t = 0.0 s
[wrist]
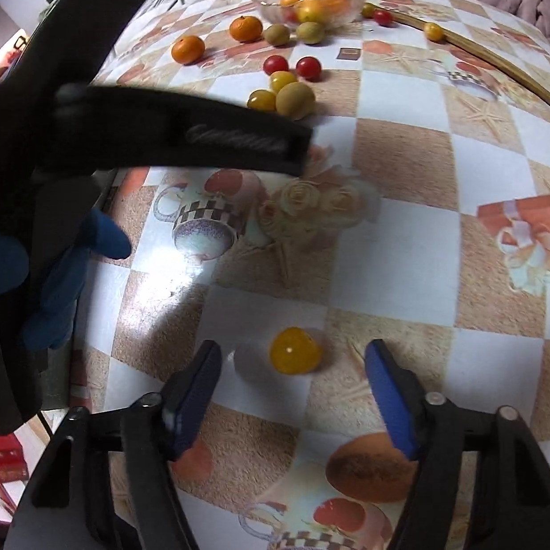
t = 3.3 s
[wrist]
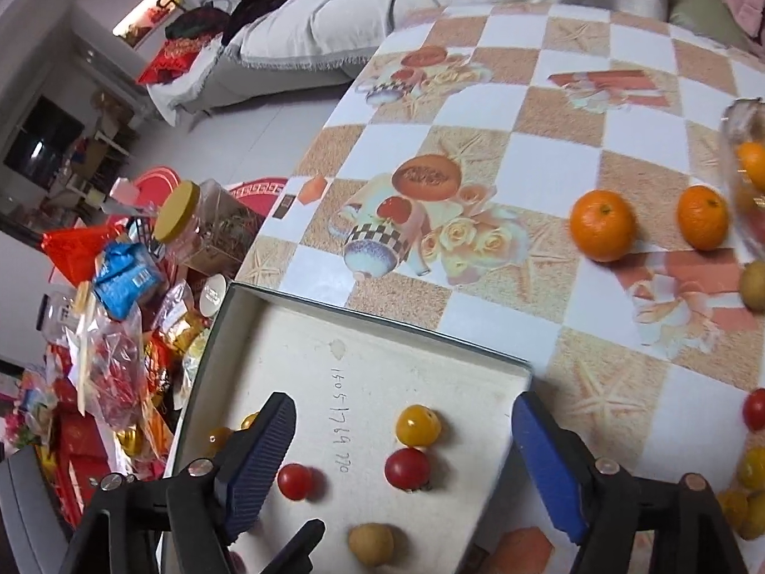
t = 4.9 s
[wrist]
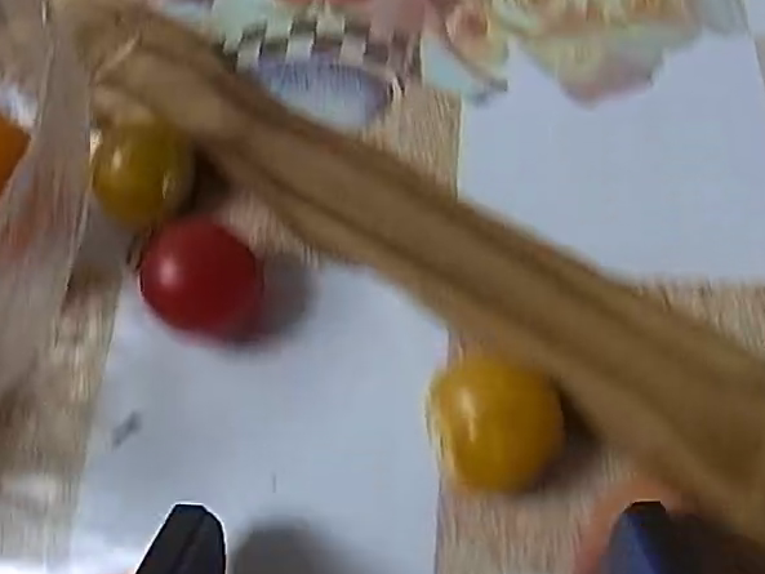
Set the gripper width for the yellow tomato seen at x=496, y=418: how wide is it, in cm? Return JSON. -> {"value_cm": 2.2}
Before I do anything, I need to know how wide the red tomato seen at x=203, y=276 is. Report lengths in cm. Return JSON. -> {"value_cm": 2.3}
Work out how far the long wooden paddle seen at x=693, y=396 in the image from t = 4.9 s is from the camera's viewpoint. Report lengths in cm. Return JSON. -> {"value_cm": 12.3}
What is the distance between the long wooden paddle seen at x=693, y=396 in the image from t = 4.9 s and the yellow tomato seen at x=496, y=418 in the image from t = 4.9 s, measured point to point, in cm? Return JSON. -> {"value_cm": 3.4}
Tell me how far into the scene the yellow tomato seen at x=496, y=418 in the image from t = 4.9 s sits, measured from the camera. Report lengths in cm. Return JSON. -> {"value_cm": 11.7}
